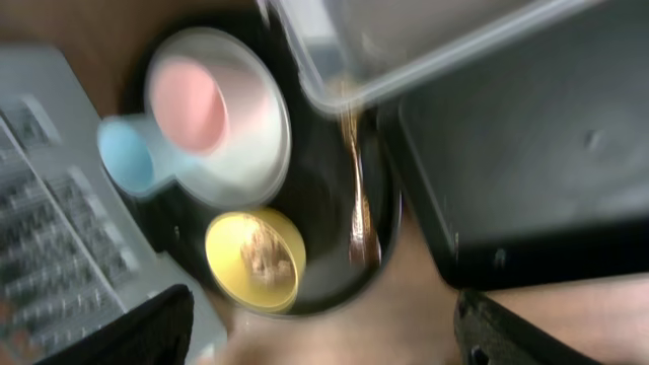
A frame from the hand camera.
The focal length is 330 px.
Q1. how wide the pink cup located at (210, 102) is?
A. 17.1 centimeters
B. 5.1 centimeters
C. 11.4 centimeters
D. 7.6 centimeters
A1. D

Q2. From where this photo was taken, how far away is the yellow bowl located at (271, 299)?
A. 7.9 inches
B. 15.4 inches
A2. B

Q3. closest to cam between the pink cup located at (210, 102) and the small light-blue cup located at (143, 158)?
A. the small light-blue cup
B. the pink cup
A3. B

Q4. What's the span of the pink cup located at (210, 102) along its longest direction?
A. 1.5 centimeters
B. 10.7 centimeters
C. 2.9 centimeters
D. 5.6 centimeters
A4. B

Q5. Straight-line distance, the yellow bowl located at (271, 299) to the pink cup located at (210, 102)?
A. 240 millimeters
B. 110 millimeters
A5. A

